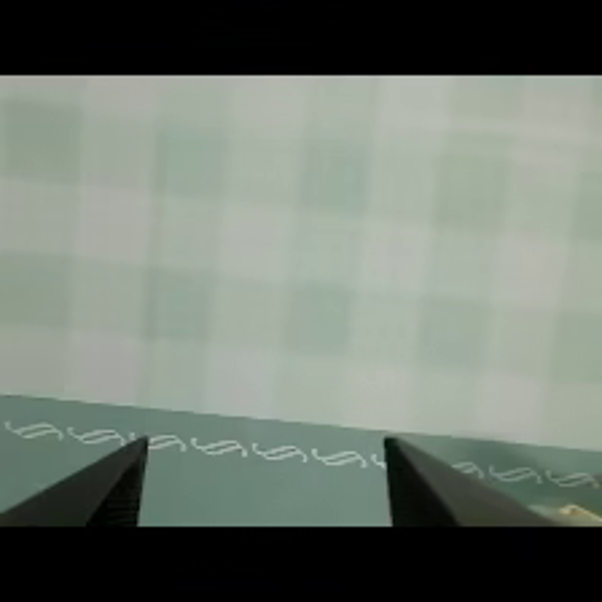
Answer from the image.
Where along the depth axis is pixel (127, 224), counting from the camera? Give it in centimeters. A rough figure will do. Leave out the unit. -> 35
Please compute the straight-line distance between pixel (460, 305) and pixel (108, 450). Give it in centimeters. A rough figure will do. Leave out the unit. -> 23
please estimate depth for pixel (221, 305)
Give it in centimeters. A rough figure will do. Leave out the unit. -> 36
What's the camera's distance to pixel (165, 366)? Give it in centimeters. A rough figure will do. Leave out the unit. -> 37
